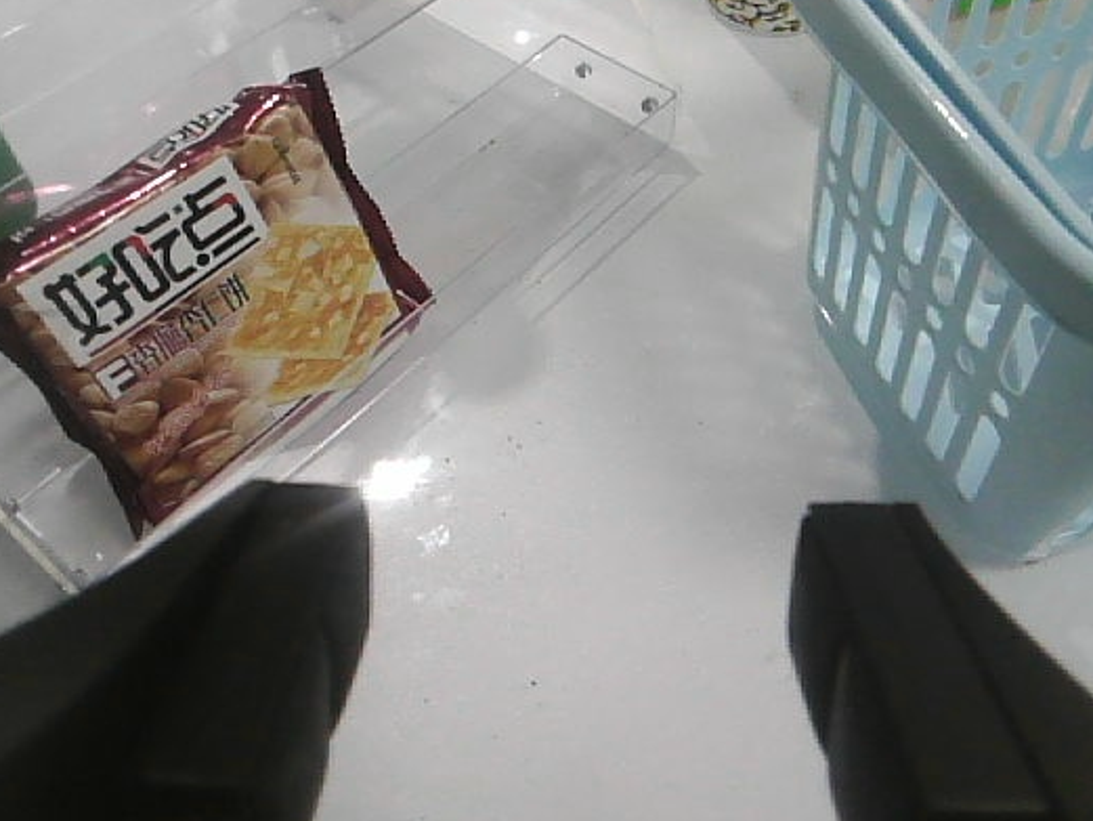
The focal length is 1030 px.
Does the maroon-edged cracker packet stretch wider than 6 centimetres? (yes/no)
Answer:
yes
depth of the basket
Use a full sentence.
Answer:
The depth at the basket is 25.5 centimetres.
